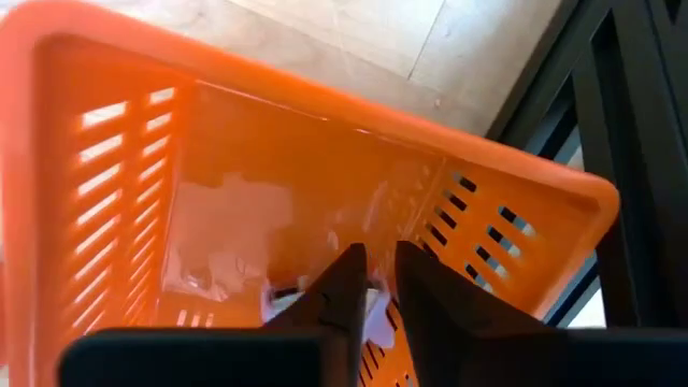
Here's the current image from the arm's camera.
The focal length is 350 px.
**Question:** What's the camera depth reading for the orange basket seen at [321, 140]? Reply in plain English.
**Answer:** Looks like 12.1 cm.

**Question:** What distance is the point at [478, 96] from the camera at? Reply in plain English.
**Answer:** Somewhere near 12.9 cm.

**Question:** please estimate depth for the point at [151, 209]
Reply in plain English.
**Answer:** Roughly 11.6 cm.

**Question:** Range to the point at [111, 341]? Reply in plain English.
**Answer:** It's about 3.5 cm away.

